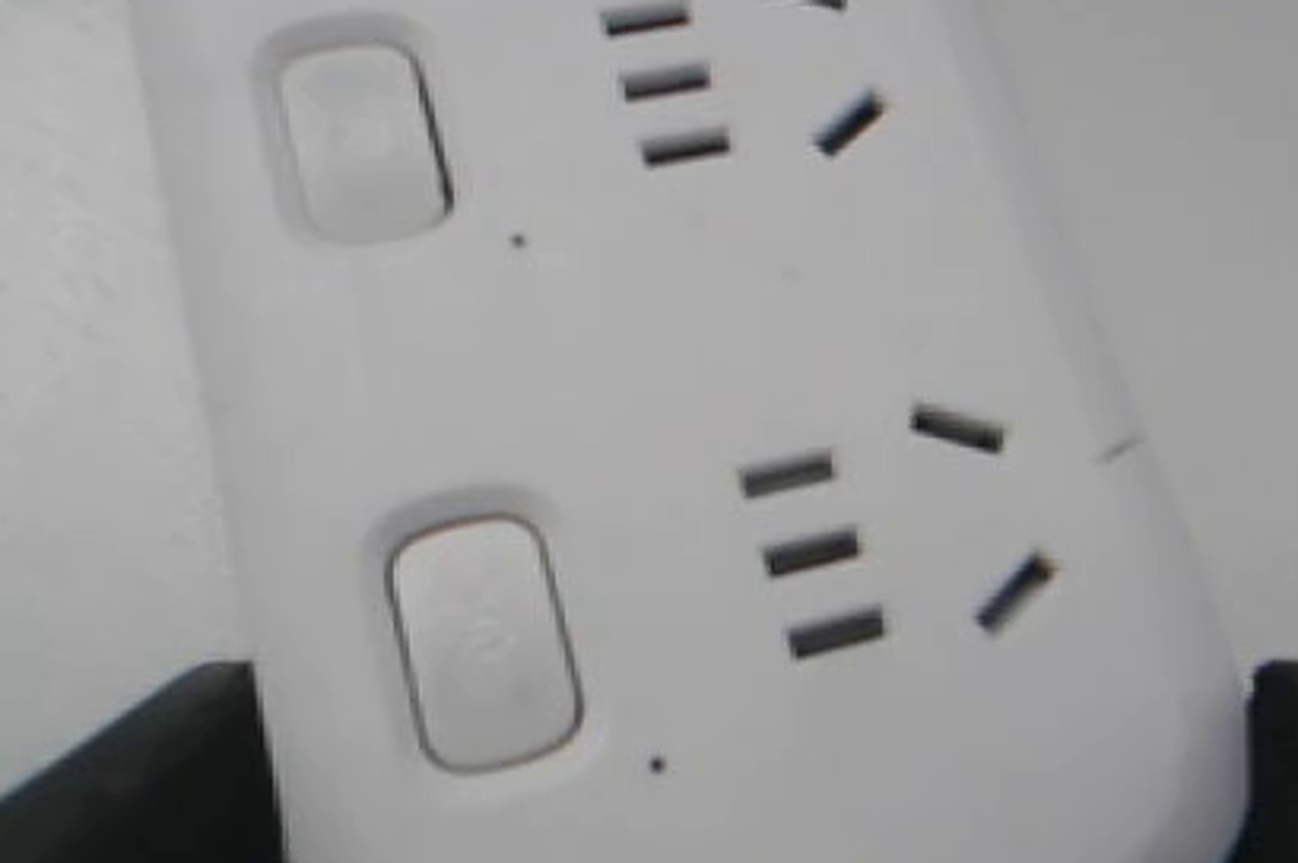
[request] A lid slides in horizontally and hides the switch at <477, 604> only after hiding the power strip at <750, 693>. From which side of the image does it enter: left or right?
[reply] Right.
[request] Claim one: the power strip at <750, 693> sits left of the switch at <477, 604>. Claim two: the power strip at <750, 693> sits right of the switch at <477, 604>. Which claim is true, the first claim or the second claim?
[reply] The second claim.
